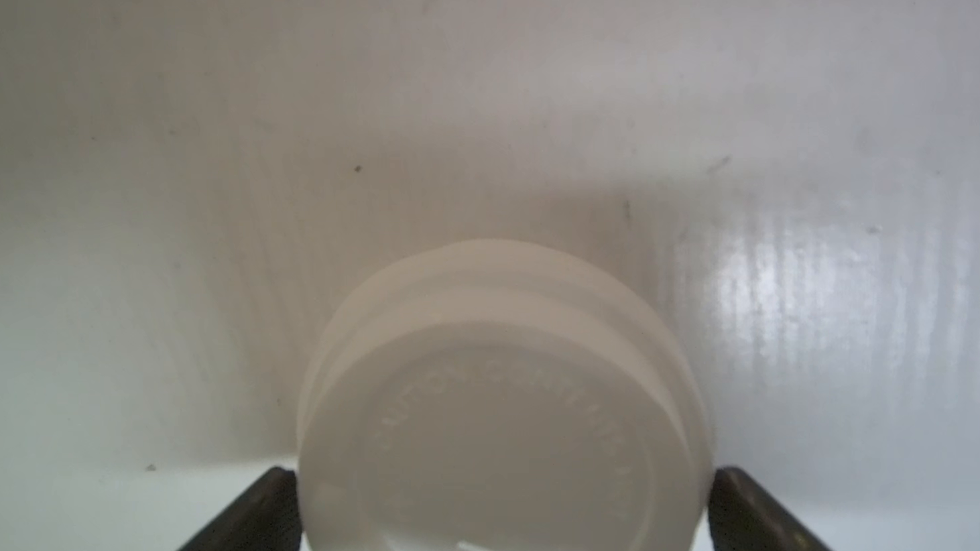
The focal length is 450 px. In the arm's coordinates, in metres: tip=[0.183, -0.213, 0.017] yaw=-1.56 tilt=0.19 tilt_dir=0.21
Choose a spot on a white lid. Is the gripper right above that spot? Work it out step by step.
White lid: at (527, 535)
Going straight down, the gripper lands at: (507, 492)
Error right in the image: about 0.005 m
Error up in the image: about 0.006 m, ignoring height (the point only appears below the landing spot because of the viewpoint)
Image right, in the arm's axes = (cos(yaw), sin(yaw)) = (cos(-1.56), sin(-1.56)) = (0.011, -1.000)
Image up, in the arm's axes = (-sin(yaw), cos(yaw)) = (1.000, 0.011)
Move = error right * image right + error up * image up = 0.005 * (0.011, -1.000) + 0.006 * (1.000, 0.011) = (0.006, -0.005) m
Goal = tip + move = (0.183, -0.213) + (0.006, -0.005) = (0.189, -0.218) m
Distance to move = sqrt(0.006^2 + (-0.005)^2) = 0.008 m
Lined up (within 0.02 m)? 0.008 < 0.02, so yes
